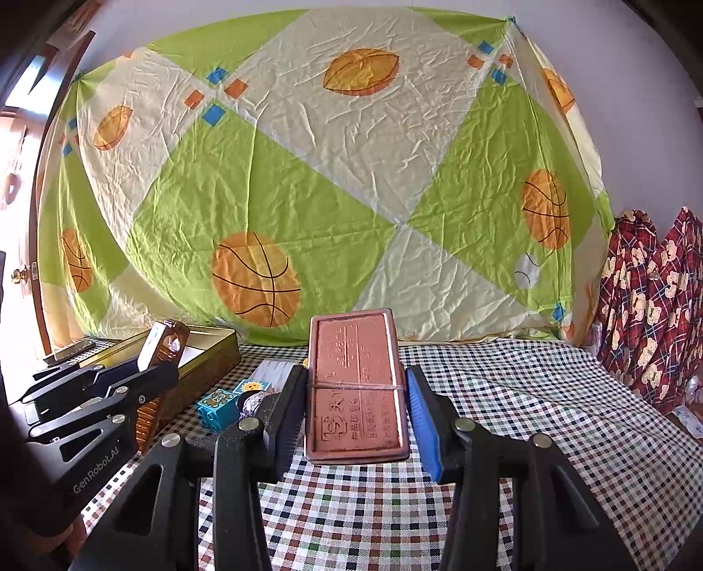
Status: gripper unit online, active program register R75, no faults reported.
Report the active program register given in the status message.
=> The active program register is R75.
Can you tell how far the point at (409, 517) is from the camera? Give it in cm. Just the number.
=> 14.8
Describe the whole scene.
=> A black gripper holds a reddish-brown rectangular object with embossed markings above a surface covered in checked cloth. Behind it hangs a green and cream sheet printed with sports balls, and another black gripper at the left holds a brown and white item near an open box. A dark red patterned fabric is at the right, and a door stands at the left.
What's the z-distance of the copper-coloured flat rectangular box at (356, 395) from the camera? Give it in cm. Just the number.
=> 10.7
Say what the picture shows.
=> The picture shows a gripper holding a flat reddish-brown rectangular object over a checked cloth, with a sheet decorated with sports balls hanging behind.
